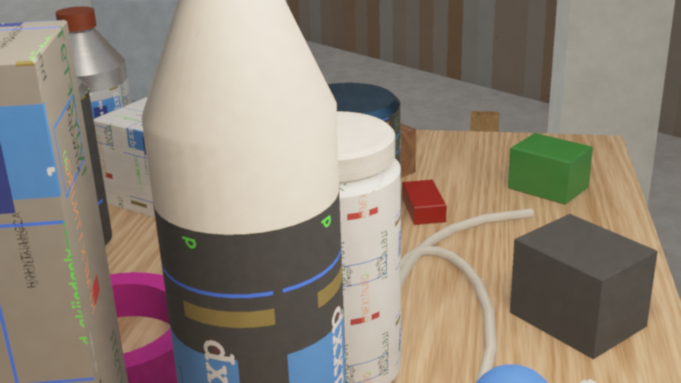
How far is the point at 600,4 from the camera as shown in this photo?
5.503 feet

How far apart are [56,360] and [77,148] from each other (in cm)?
8.4

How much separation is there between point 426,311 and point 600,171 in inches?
10.28

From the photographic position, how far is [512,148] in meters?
0.681

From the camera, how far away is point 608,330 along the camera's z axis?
0.490 m

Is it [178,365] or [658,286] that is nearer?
[178,365]

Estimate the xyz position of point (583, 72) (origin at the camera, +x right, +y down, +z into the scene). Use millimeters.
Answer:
(487, -239, 1739)

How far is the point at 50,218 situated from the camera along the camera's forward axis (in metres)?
0.315

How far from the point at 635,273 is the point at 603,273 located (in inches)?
1.02

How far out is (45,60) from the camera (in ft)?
0.998

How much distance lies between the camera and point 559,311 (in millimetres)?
500

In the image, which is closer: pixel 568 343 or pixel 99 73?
pixel 568 343

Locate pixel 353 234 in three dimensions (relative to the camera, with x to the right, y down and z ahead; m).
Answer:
(0.006, 0.021, 0.416)

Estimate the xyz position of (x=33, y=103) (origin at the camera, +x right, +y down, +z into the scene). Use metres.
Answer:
(-0.105, -0.030, 0.296)

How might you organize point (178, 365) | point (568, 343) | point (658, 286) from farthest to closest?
point (658, 286), point (568, 343), point (178, 365)

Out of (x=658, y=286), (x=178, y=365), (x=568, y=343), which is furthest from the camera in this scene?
(x=658, y=286)

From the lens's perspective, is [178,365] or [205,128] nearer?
[205,128]

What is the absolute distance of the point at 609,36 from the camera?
66.94 inches

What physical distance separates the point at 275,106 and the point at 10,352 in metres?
0.143

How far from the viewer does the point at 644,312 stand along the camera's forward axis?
0.509 meters

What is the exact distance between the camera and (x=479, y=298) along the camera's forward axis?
1.788 feet

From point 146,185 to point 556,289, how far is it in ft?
1.061

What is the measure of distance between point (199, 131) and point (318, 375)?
0.120 metres
